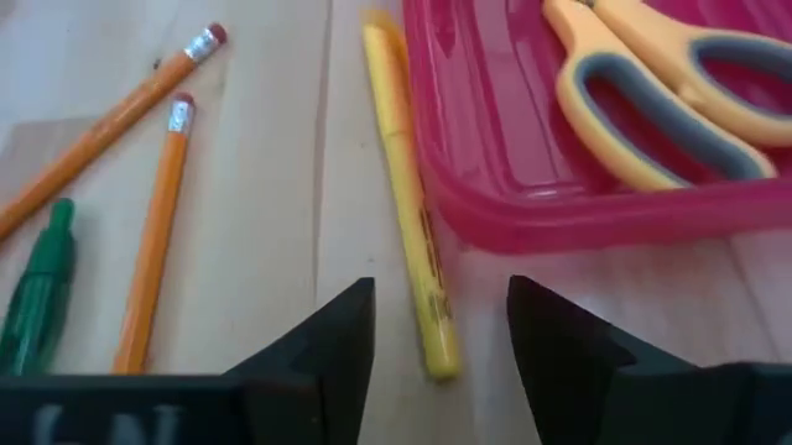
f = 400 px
<question>To bring the orange pencil at column 144, row 291 toward the scissors at column 625, row 42, should the gripper drag it rightward in the image?</question>
<answer>yes</answer>
<question>If a reach ended at the scissors at column 625, row 42 instead of the orange pencil at column 144, row 291, which way must the arm go to fix it, right or left?</question>
<answer>left</answer>
<question>Viewing the camera frame through a mirror by mistake, on which side of the gripper would the green pen at column 40, row 300 seem to be, right or left?</question>
<answer>right</answer>
<question>If this photo were rotated 180 degrees, which would then sit nearer the top edge, the scissors at column 625, row 42 or the orange pencil at column 144, row 291?</question>
<answer>the orange pencil</answer>
